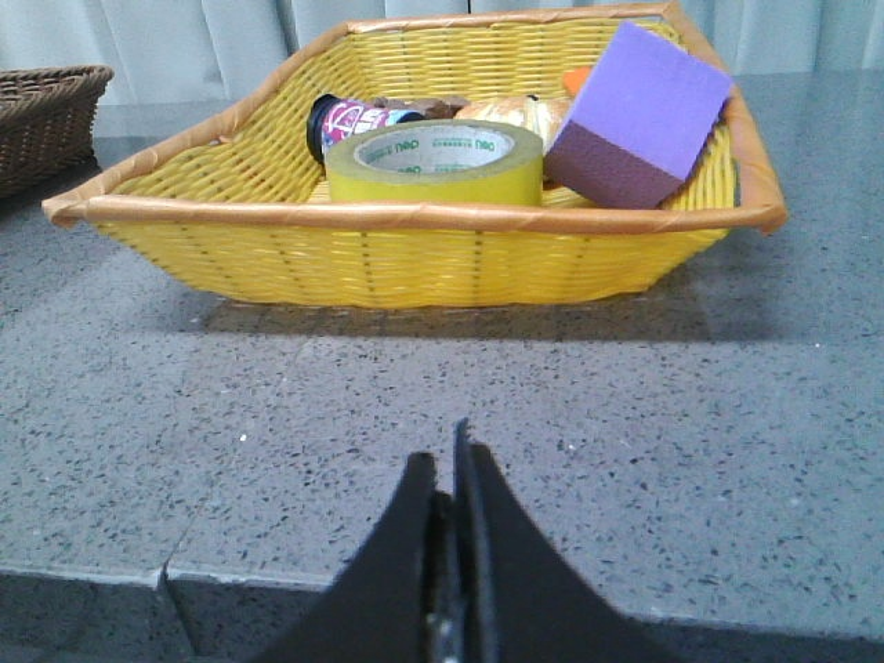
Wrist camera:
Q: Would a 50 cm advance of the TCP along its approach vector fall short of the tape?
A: No.
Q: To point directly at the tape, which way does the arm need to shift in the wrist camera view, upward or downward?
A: Up.
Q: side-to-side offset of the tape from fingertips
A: Left by 0.6 cm.
